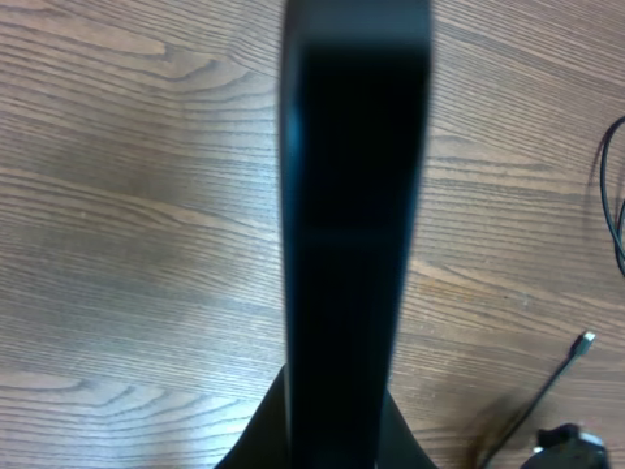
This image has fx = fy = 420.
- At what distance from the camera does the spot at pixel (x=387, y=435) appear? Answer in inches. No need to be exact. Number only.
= 3
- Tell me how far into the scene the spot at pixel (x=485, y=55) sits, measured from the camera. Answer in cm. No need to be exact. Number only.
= 39
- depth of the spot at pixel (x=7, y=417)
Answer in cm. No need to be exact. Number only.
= 35
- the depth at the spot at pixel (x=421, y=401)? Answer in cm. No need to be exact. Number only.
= 43
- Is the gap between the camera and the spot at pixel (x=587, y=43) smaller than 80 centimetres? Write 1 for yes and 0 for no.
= 1
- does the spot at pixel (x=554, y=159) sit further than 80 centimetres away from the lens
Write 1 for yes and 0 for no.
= 0
